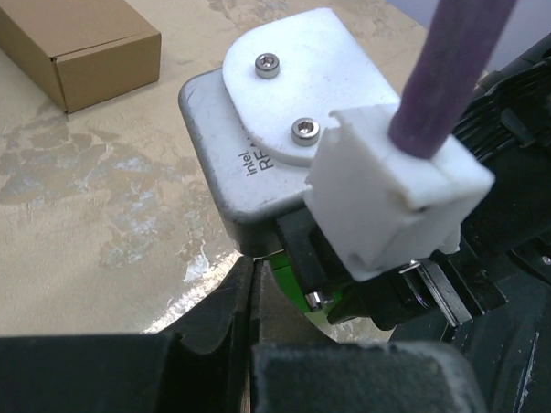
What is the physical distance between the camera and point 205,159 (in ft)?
0.24

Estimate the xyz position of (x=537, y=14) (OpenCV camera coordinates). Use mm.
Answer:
(389, -285, 526)

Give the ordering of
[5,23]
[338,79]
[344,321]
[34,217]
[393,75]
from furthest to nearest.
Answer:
[393,75], [5,23], [34,217], [344,321], [338,79]

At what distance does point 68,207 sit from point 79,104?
0.10 m

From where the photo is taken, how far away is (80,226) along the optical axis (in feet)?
0.81

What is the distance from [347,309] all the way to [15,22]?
30.4cm

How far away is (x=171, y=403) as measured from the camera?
3.9 centimetres

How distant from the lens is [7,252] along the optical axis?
0.22 meters

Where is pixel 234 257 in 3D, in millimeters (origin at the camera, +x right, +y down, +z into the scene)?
(-31, 38, 266)

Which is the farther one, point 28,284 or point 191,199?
point 191,199

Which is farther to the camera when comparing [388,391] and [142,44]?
[142,44]

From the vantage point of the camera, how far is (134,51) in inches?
11.57

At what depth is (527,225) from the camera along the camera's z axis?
11.2 centimetres

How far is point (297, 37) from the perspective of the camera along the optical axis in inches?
3.18

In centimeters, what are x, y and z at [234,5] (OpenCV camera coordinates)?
(-5.2, -25.5, 45.2)

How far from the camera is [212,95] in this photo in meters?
0.08

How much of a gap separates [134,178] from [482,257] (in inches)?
9.66

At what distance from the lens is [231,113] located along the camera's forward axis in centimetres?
7.7

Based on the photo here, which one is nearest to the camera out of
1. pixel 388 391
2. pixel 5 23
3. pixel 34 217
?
pixel 388 391

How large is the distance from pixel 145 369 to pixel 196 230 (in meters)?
0.24

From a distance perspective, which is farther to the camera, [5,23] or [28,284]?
[5,23]

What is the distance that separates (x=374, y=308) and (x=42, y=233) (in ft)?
0.74
